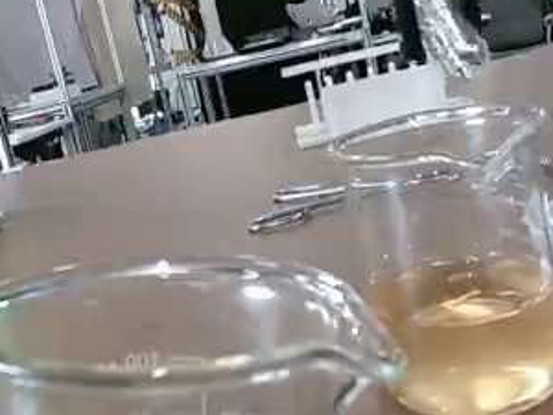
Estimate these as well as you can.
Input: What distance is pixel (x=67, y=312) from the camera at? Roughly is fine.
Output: 16 cm
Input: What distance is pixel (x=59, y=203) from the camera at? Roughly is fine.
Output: 86 cm
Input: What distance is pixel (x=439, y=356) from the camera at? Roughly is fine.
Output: 25 cm
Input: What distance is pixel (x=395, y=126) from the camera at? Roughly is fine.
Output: 28 cm
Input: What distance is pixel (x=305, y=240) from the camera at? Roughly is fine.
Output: 51 cm
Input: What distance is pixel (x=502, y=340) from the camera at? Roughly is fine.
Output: 25 cm
